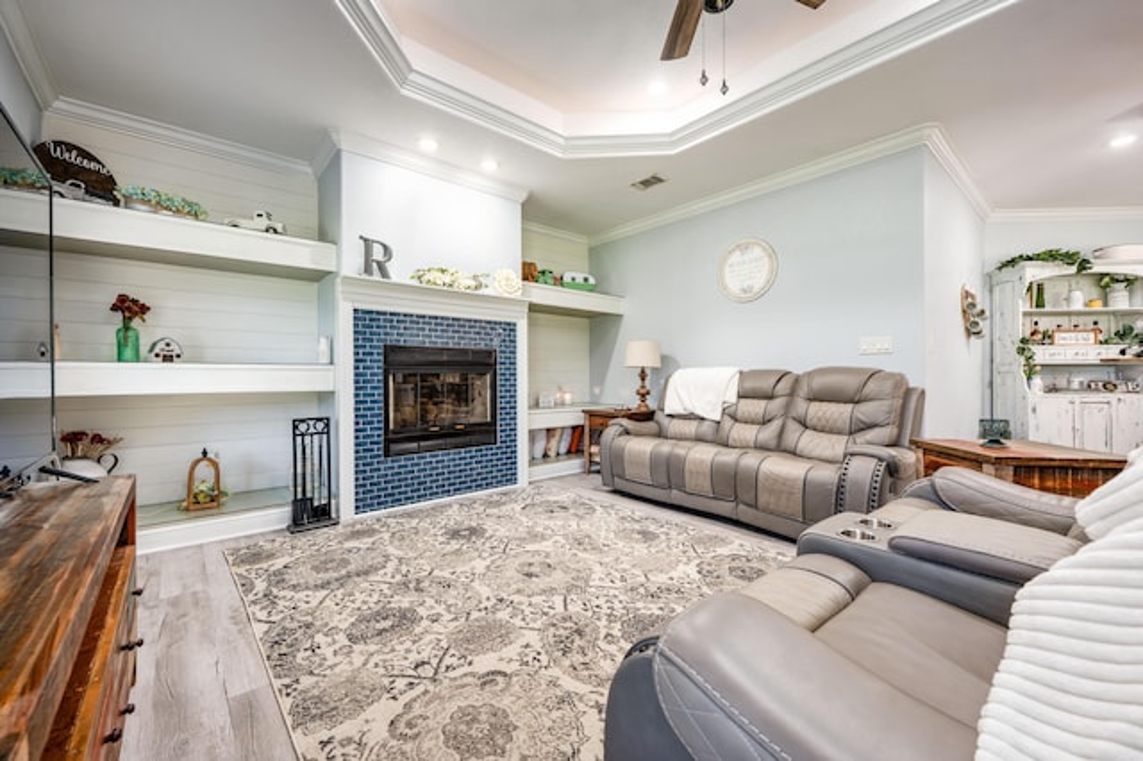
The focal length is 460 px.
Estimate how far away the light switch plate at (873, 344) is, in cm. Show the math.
Endpoints: (858, 346), (893, 345)
Real size ≈ 26.1 cm
Size in pixels = √((893 − 858)² + (346 − 345)²) = 35 px
Depth = focal length × real size ÷ size in pixels = 460 × 26.1 ÷ 35 = 343.0 cm
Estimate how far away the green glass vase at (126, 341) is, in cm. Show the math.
Endpoints: (127, 325), (128, 362)
Real size ≈ 23.4 cm
Size in pixels = √((128 − 127)² + (362 − 325)²) = 37 px
Depth = focal length × real size ÷ size in pixels = 460 × 23.4 ÷ 37 = 290.9 cm
